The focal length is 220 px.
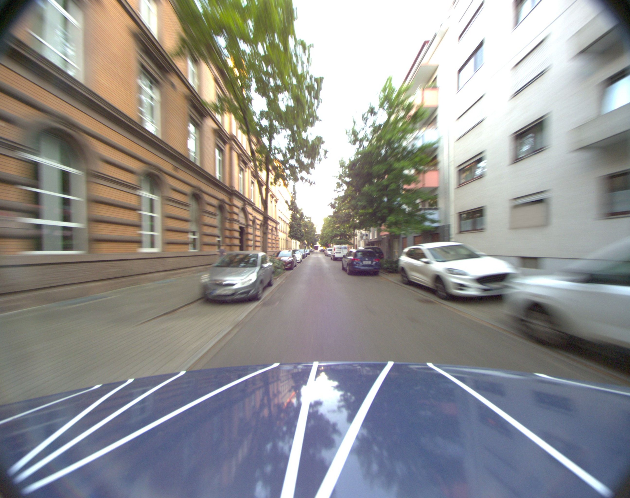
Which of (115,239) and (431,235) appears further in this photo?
(431,235)

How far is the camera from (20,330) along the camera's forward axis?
13.9 ft

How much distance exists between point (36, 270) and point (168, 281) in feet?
15.1

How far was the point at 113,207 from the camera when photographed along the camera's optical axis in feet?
23.3

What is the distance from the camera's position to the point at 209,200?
539 inches

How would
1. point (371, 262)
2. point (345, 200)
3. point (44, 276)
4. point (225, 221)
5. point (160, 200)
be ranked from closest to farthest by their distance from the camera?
point (44, 276)
point (160, 200)
point (371, 262)
point (345, 200)
point (225, 221)

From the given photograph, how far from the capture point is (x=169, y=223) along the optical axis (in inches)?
391

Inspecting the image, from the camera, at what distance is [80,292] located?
20.1ft

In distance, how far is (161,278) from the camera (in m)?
9.32

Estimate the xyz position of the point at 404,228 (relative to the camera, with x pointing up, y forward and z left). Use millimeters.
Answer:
(1216, 11931, -4776)

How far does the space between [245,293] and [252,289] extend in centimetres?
26

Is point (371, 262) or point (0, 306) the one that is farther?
point (371, 262)

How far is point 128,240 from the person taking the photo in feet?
25.3

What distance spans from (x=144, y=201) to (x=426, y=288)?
463 inches

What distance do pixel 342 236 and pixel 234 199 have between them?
1094 inches

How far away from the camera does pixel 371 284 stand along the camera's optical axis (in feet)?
31.1

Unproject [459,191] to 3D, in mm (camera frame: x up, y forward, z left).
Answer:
(3477, 12905, -8335)

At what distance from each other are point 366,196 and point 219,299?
38.8 ft

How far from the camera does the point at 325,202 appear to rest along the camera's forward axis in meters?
25.9

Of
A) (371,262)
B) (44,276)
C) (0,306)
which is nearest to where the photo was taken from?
(0,306)

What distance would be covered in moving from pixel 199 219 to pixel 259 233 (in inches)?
494

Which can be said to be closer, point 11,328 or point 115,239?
point 11,328

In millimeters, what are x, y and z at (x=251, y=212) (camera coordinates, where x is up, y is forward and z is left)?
(3775, 21356, 6286)
